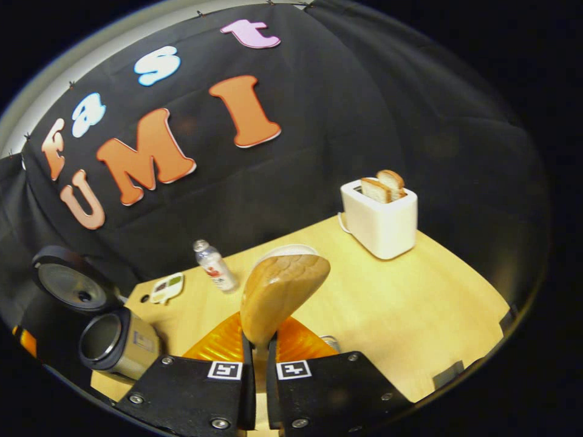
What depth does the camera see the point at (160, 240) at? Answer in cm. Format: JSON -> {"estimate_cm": 63.2}
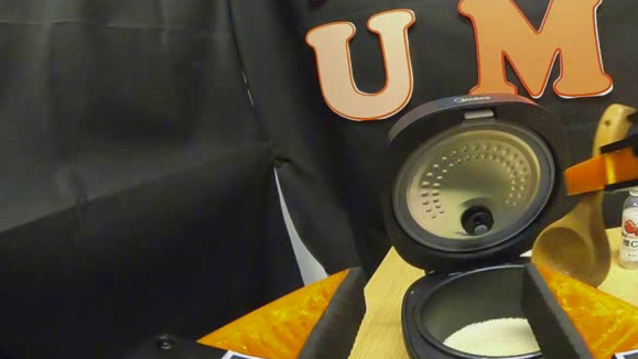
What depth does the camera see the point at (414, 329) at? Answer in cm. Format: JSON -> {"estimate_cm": 35.5}
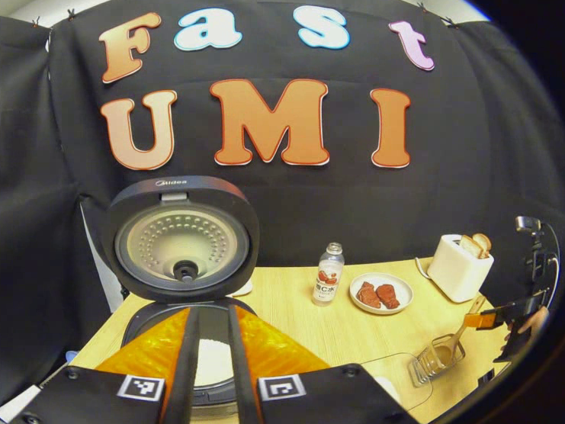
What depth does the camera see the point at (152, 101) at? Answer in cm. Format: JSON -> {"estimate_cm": 62.3}
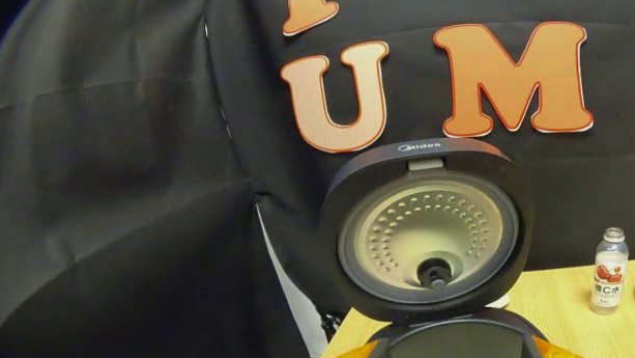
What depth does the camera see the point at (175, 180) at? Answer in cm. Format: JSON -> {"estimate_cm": 84.3}
